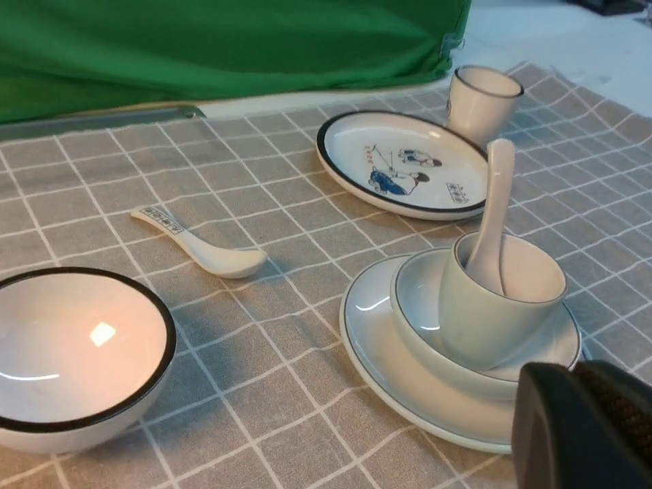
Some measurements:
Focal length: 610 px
shallower of the surface at (52,445) and the surface at (268,131) - The surface at (52,445).
spatial distance the surface at (219,32) to the surface at (15,98) - 20.6 centimeters.
the surface at (98,238) depth (from camera) - 46.4 centimeters.
distance camera to the surface at (56,26) - 54.3 centimeters.
camera depth of the surface at (15,98) - 56.0 centimeters.
